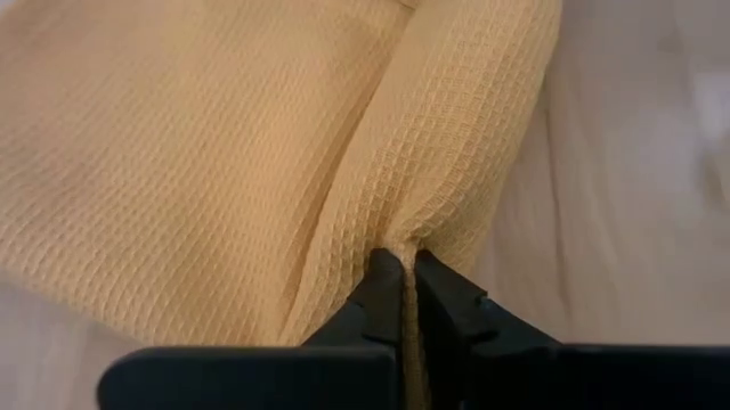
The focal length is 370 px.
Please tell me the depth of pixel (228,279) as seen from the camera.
About 130 millimetres
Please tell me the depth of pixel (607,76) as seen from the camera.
About 173 millimetres
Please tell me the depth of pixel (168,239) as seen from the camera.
About 132 millimetres
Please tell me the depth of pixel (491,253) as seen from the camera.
About 144 millimetres
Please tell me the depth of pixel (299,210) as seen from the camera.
About 131 millimetres
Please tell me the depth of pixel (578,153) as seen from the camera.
About 160 millimetres
